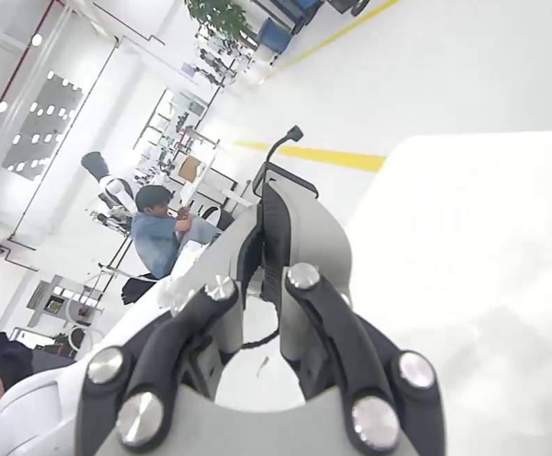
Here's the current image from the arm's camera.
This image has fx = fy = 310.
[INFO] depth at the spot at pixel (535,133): 39.0 centimeters
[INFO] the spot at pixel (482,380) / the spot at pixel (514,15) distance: 178.8 centimeters
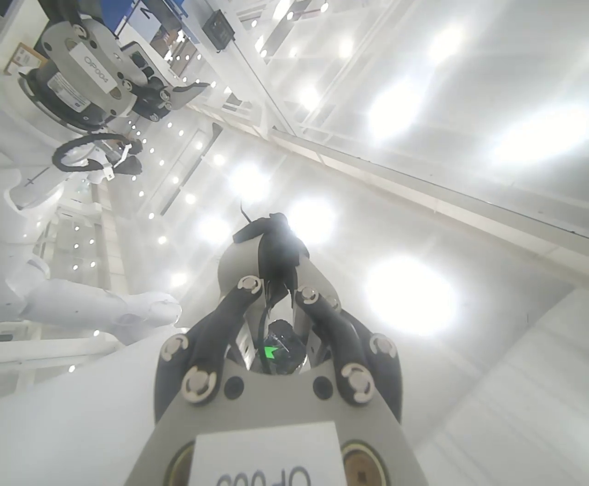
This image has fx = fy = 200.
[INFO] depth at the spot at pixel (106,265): 498.1 centimeters
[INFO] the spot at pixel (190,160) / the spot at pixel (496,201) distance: 662.6 centimeters
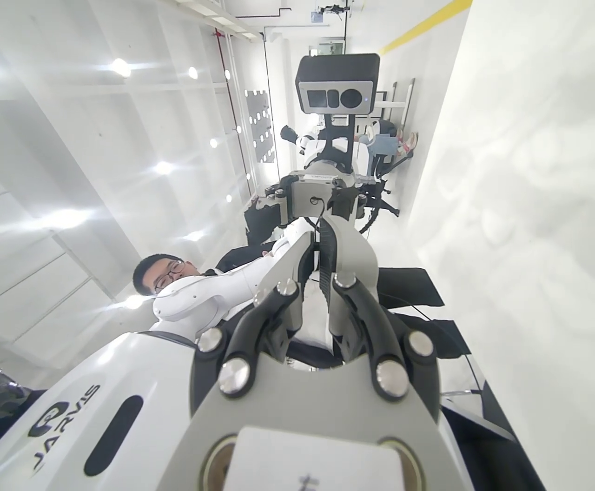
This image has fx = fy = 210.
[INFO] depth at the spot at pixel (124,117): 360.5 centimeters
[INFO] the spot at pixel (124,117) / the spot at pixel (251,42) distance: 415.8 centimeters
